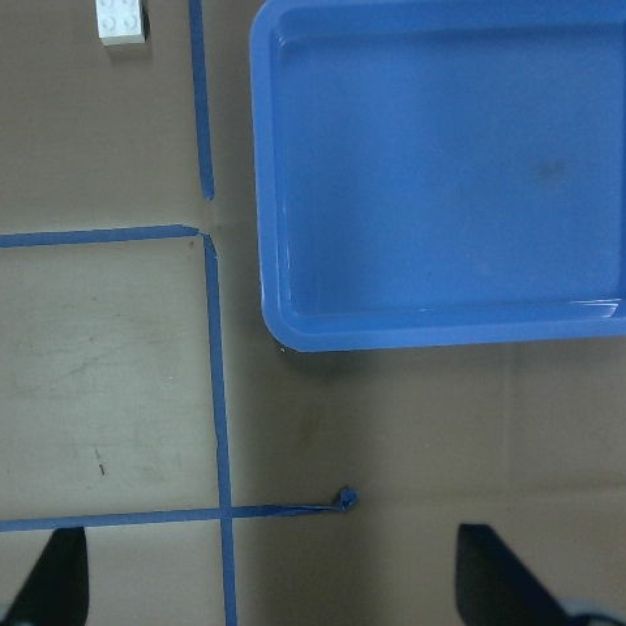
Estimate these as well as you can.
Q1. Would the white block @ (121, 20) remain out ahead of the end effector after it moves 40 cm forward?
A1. No.

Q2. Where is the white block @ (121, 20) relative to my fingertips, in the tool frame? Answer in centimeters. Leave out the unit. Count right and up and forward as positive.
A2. (-9.3, 24.2, 31.5)

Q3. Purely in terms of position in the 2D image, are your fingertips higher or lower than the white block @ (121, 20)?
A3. Lower.

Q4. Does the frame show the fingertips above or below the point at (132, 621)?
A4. Above.

